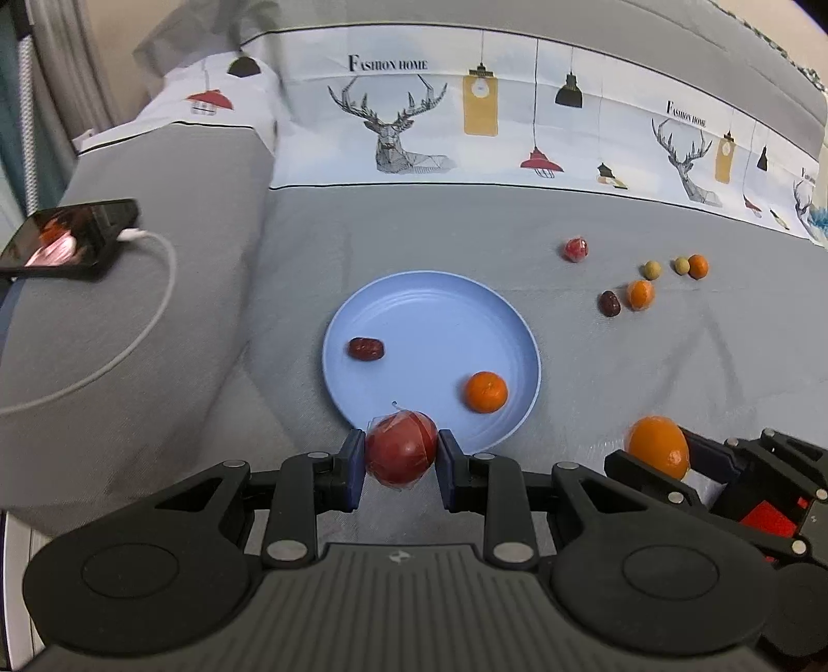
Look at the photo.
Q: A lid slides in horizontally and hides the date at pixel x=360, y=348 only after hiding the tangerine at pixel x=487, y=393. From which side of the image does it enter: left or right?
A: right
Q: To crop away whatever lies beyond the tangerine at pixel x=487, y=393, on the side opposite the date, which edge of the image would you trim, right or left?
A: right
